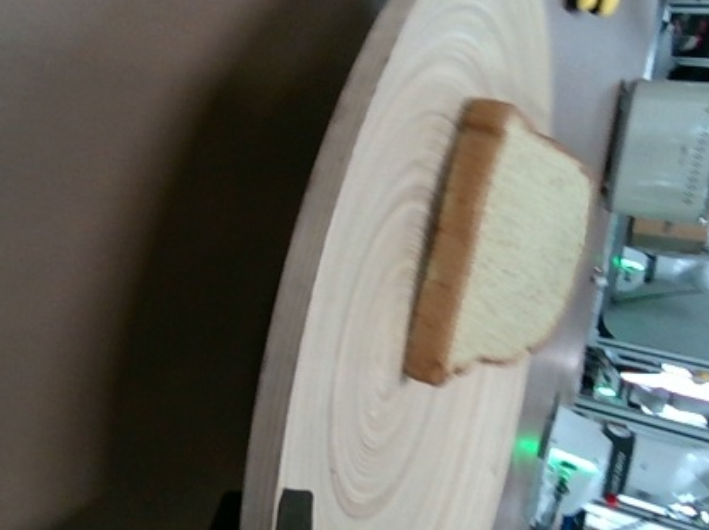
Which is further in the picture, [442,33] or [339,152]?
[442,33]

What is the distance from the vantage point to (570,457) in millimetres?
1187

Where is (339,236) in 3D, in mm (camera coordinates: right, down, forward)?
(-5, -8, 194)

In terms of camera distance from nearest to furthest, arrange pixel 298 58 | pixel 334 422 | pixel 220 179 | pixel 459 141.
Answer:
pixel 220 179 → pixel 298 58 → pixel 334 422 → pixel 459 141

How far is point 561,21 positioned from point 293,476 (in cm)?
48.4

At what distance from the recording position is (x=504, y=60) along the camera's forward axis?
10.96 inches

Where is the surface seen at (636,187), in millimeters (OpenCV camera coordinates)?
(510, -140, 1238)

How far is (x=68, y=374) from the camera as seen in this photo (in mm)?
125

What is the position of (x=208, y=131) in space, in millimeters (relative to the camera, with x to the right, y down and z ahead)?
(-34, -31, 152)

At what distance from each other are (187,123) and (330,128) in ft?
0.108

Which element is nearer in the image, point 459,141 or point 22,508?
point 22,508

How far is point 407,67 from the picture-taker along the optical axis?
0.210 metres

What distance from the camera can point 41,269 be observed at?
11.4 cm

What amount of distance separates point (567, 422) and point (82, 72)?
1248 mm

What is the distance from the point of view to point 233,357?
0.591ft

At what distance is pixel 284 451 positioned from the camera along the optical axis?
12.4 centimetres

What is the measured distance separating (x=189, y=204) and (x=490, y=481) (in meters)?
0.300

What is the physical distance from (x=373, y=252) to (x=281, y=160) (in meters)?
0.052

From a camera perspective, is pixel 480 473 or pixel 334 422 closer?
pixel 334 422

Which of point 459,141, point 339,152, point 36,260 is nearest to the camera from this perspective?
point 36,260

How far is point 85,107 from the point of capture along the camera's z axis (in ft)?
0.384

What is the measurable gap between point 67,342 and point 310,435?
9.3 centimetres

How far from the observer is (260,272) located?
0.609ft
